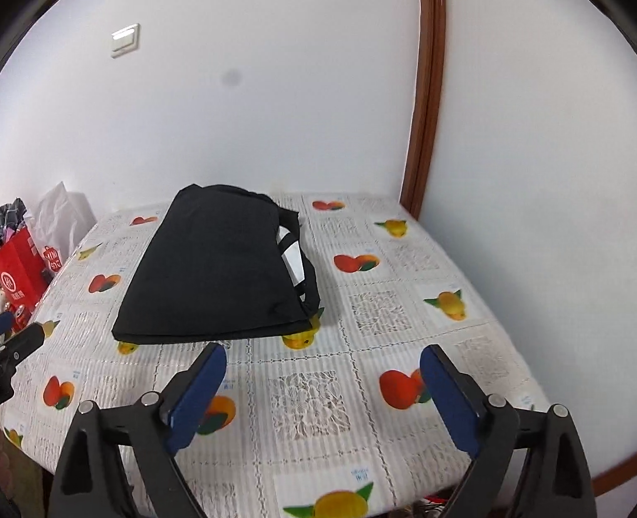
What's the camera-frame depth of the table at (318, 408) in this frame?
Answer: Around 0.238 m
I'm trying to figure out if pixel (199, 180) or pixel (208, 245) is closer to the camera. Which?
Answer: Pixel (208, 245)
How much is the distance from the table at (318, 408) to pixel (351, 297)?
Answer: Around 0.182 m
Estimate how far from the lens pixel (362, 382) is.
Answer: Around 0.265 m
